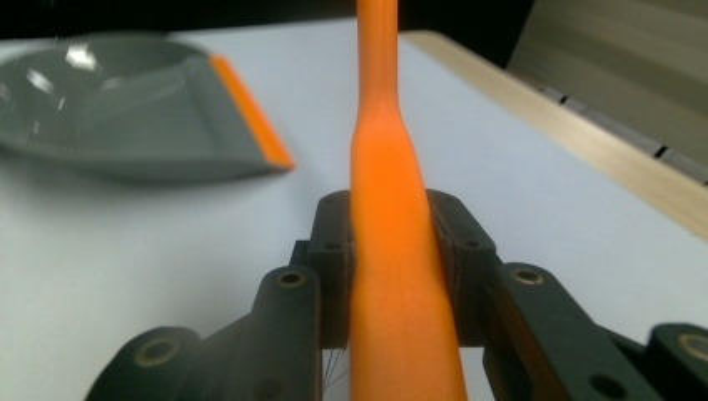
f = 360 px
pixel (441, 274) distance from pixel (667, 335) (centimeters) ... 3.8
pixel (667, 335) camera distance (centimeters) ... 5.7
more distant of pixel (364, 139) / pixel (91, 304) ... pixel (91, 304)
